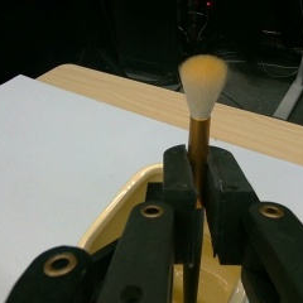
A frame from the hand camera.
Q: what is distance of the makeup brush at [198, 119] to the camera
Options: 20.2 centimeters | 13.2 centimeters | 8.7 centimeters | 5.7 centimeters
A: 8.7 centimeters
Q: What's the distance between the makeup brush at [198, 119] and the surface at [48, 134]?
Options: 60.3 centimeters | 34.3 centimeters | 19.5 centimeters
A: 34.3 centimeters
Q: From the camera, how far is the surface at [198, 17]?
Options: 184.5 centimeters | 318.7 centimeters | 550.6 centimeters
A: 184.5 centimeters
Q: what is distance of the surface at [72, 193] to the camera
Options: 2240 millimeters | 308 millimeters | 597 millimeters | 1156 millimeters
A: 308 millimeters
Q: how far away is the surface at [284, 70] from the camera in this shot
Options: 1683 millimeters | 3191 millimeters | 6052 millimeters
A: 1683 millimeters
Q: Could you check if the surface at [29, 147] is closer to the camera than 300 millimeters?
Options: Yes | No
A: No
